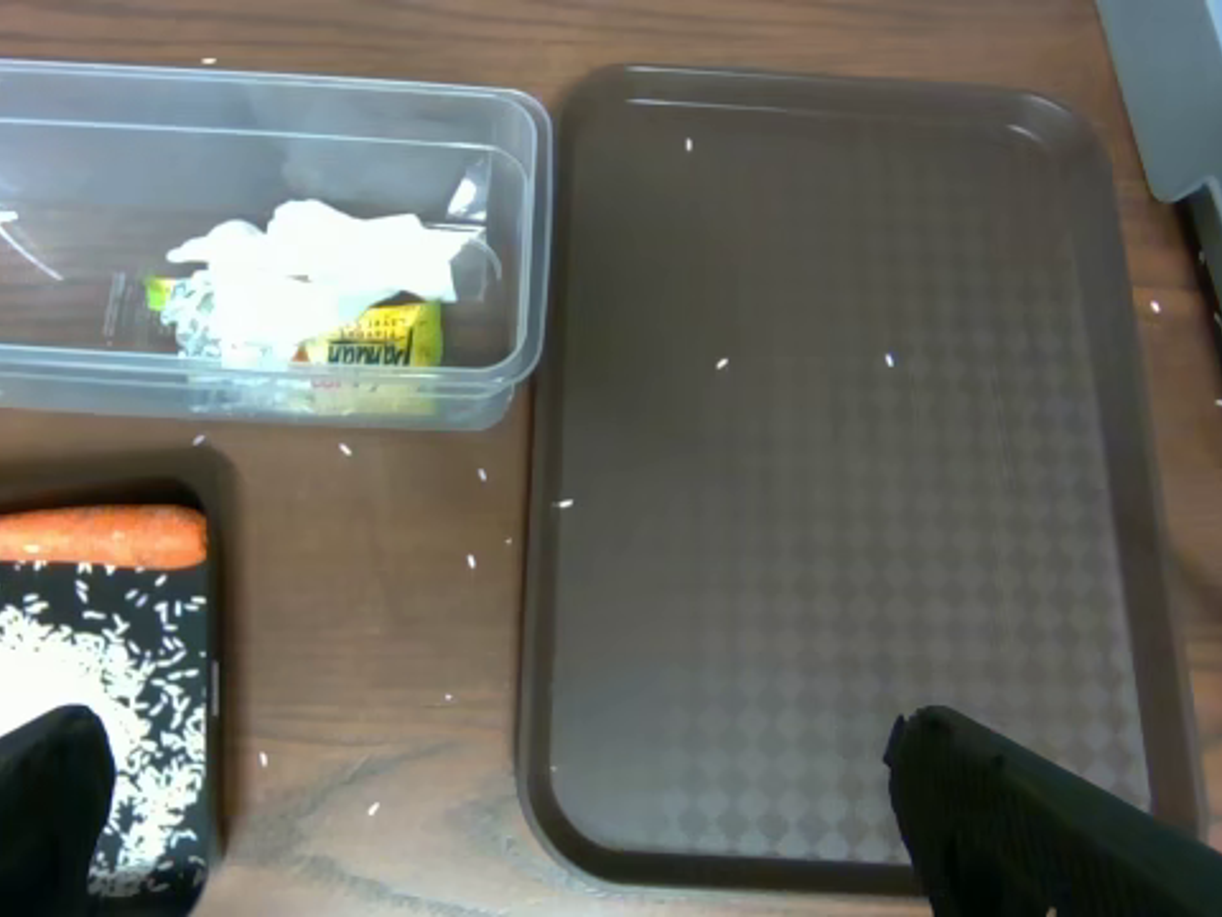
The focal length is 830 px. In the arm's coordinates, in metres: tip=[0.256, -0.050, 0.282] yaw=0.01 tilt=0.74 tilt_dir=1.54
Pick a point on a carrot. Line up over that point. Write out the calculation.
Carrot: at (126, 536)
Spot straight below the gripper: (482, 709)
Error right in the picture: about -0.158 m
Error up in the picture: about 0.072 m
Picture right, in the arm's axes = (cos(yaw), sin(yaw)) = (cos(0.01), sin(0.01)) = (1.000, 0.010)
Picture up, in the arm's axes = (-sin(yaw), cos(yaw)) = (-0.010, 1.000)
Move = error right * picture right + error up * picture up = -0.158 * (1.000, 0.010) + 0.072 * (-0.010, 1.000) = (-0.159, 0.070) m
New position = tip + move = (0.256, -0.050) + (-0.159, 0.070) = (0.097, 0.020) m
Distance to move = sqrt((-0.159)^2 + 0.070^2) = 0.174 m
Lined up before the move (within 0.02 m)? 0.174 >= 0.02, so no
